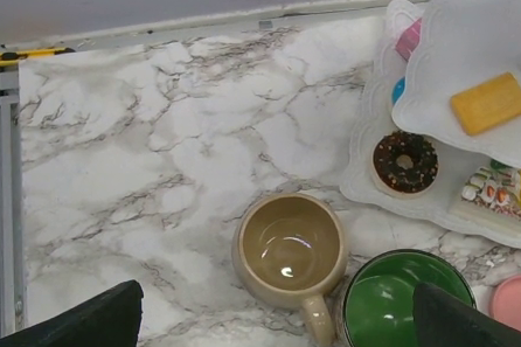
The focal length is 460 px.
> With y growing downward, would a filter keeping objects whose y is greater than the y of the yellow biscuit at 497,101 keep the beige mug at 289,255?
Yes.
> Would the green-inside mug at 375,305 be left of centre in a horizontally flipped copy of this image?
Yes.
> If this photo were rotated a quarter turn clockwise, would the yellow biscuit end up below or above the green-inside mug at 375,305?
Below.
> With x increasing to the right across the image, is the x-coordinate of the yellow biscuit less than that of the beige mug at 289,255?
No.
